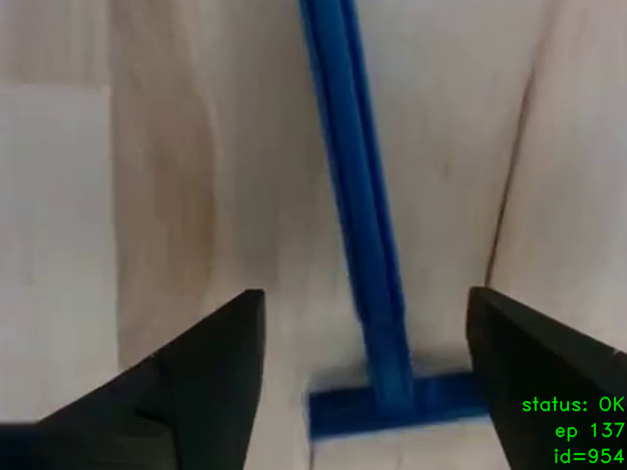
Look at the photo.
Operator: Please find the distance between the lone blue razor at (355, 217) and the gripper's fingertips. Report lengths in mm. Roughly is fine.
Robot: 24 mm
